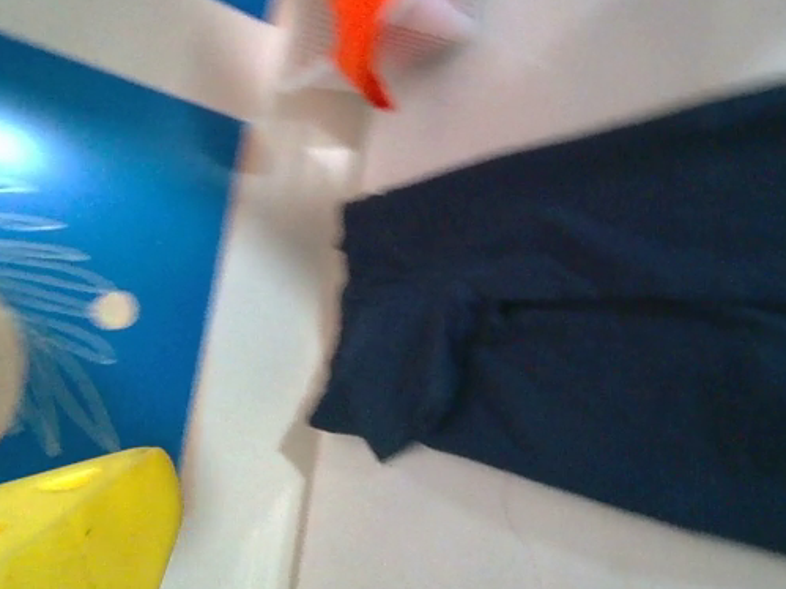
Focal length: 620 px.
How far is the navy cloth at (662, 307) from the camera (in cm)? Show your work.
True span: about 26.1 cm
Edge pixels: (620, 129), (716, 534)
Span in pixels = sqrt((716 - 620)^2 + (534 - 129)^2) = 416 px
Depth = focal length * true span / span in pixels = 620 * 26.1 / 416 = 38.9 cm
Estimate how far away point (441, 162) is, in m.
0.608
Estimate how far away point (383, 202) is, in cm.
63.8
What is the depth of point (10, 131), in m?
0.541
